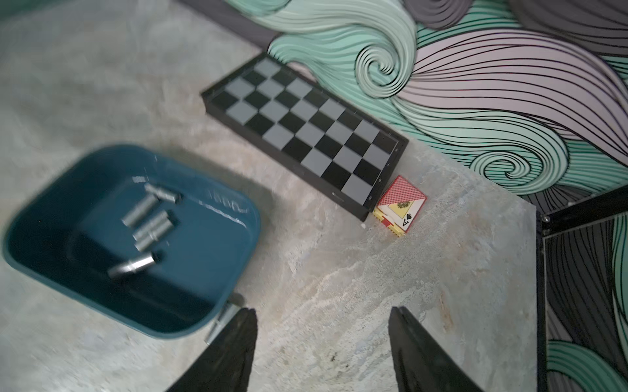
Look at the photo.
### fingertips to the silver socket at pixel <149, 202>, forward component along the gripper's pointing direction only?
Approx. 21.3 centimeters.

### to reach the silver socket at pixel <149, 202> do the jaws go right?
No

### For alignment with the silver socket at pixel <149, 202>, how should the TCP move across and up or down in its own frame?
24.6 centimeters to the left, 6.4 centimeters down.

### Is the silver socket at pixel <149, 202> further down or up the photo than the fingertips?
Up.

